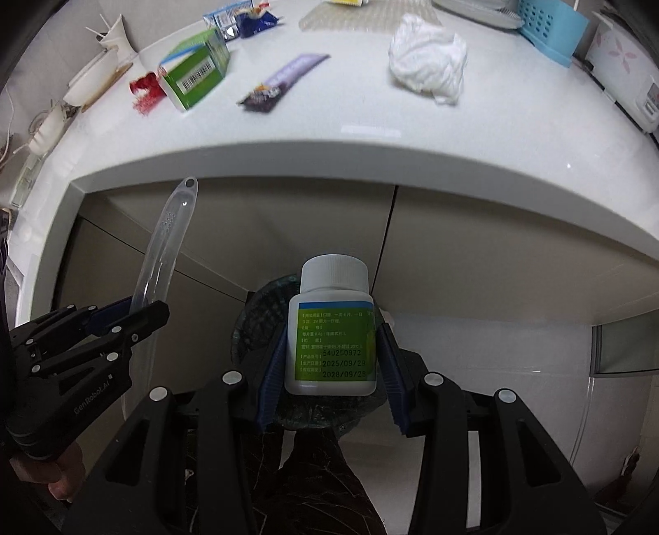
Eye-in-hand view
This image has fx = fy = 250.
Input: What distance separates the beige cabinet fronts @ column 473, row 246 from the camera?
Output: 26.5 cm
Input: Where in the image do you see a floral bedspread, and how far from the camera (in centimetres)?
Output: floral bedspread not found
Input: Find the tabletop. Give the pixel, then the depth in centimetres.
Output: column 494, row 136, 12.9 cm
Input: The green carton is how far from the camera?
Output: 14.4 cm
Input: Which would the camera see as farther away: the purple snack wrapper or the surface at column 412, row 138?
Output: the purple snack wrapper
